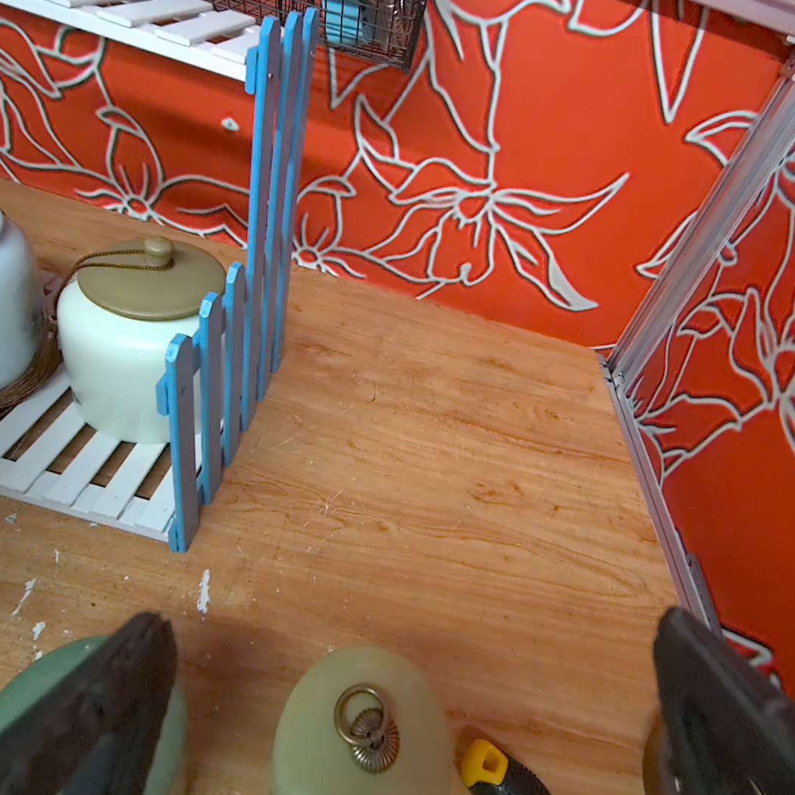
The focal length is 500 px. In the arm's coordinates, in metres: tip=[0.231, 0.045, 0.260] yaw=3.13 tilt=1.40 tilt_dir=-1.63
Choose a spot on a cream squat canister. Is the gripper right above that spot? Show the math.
Cream squat canister: pixel (127, 359)
Spot straight below the gripper: below the image
Error right in the image ≈ -0.160 m
Error up in the image ≈ 0.222 m
Image right, in the arm's axes = (cos(yaw), sin(yaw)) = (cos(3.13), sin(3.13)) = (-1.000, 0.012)
Image up, in the arm's axes = (-sin(yaw), cos(yaw)) = (-0.012, -1.000)
Move = error right × image right + error up × image up = -0.160 × (-1.000, 0.012) + 0.222 × (-0.012, -1.000) = (0.157, -0.224) m
New position = tip + move = (0.231, 0.045) + (0.157, -0.224) = (0.388, -0.179) m
Length of the move = √(0.157² + (-0.224)²) = 0.274 m
Lined up (within 0.02 m)? 0.274 ≥ 0.02, so no
